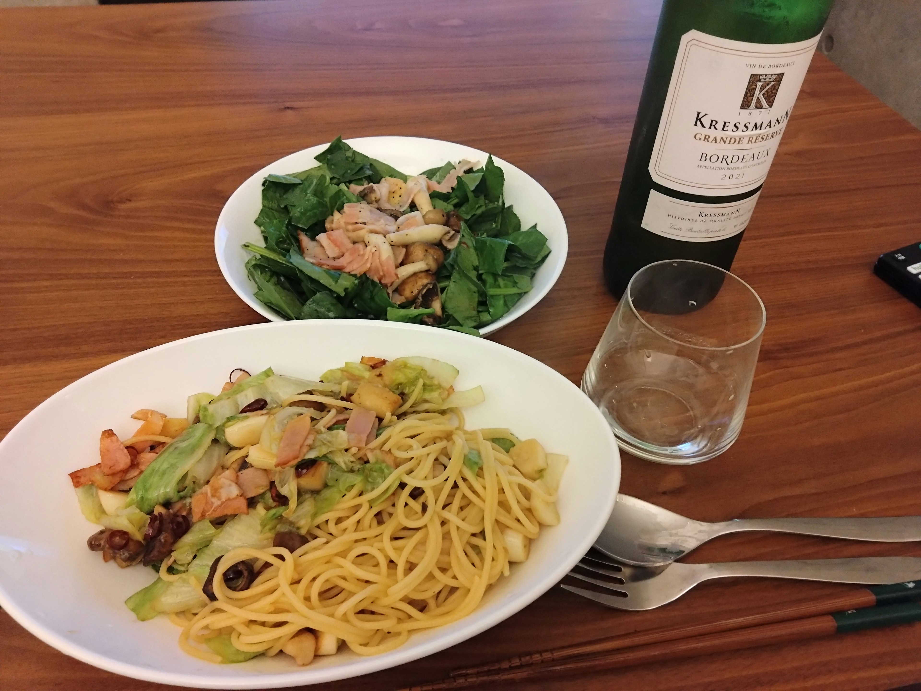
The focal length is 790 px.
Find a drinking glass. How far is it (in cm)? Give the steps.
Position in the image: (678, 361)
Endpoints: (648, 459), (707, 264)
Size in the image = √((707 − 648)² + (459 − 264)²) = 204 px
True size ≈ 9.7 cm
Distance from the camera = focal length × true size ÷ size in the image = 790 × 9.7 ÷ 204 = 37.6 cm
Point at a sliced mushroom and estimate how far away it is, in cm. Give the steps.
Position in the image: (418, 234)
Endpoints: (387, 240), (450, 229)
Size in the image = √((450 − 387)² + (240 − 229)²) = 64 px
True size ≈ 3.6 cm
Distance from the camera = focal length × true size ÷ size in the image = 790 × 3.6 ÷ 64 = 44.4 cm
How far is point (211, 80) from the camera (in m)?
0.62
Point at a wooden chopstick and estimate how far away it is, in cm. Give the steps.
Position in the image: (679, 632)
Endpoints: (450, 673), (874, 595)
Size in the image = √((874 − 450)² + (673 − 595)²) = 431 px
True size ≈ 16.7 cm
Distance from the camera = focal length × true size ÷ size in the image = 790 × 16.7 ÷ 431 = 30.6 cm
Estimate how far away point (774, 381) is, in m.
0.41
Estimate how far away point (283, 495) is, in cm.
33.4
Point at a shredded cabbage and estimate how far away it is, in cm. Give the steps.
Position in the image: (171, 469)
Endpoints: (138, 508), (209, 425)
Size in the image = √((209 − 138)² + (508 − 425)²) = 109 px
True size ≈ 4.6 cm
Distance from the camera = focal length × true size ÷ size in the image = 790 × 4.6 ÷ 109 = 33.3 cm
